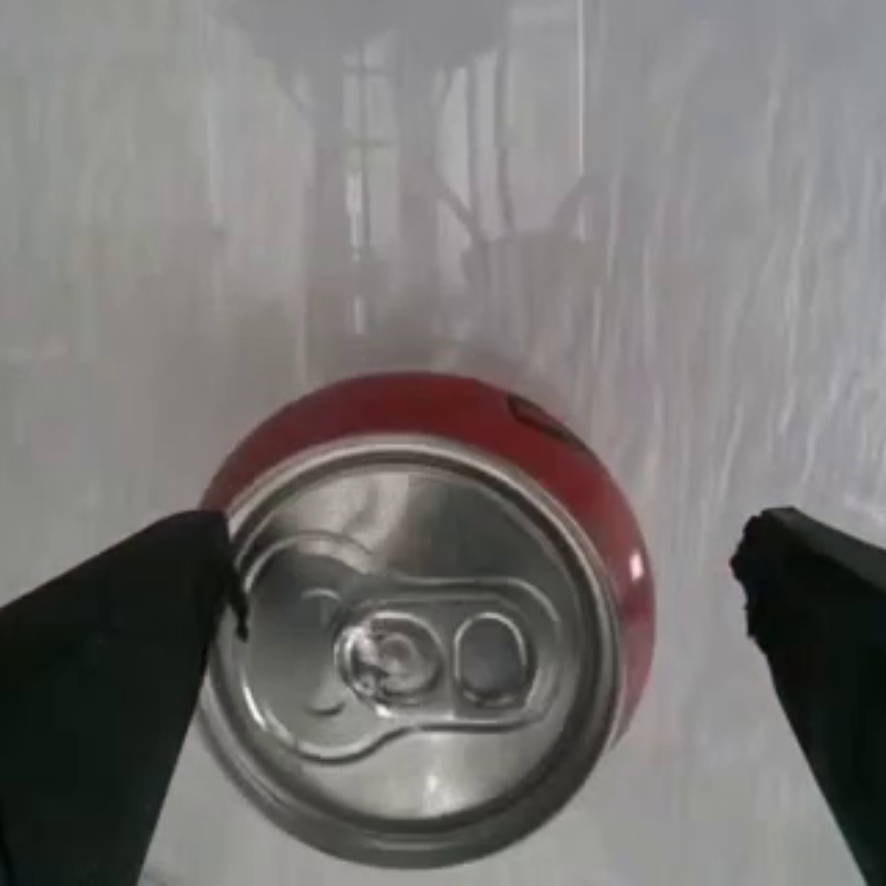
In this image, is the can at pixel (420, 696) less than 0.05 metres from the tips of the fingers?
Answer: Yes.
